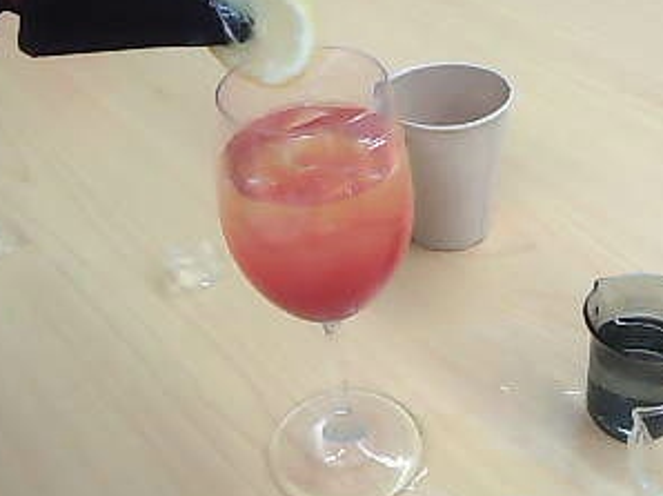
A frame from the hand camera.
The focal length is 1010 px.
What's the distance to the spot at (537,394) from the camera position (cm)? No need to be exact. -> 51 cm
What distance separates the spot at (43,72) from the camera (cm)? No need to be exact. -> 84 cm
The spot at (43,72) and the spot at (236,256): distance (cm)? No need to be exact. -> 50 cm
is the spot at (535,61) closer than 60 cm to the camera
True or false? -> False
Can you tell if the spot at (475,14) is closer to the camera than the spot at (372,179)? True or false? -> False
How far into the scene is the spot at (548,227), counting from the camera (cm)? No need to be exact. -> 61 cm
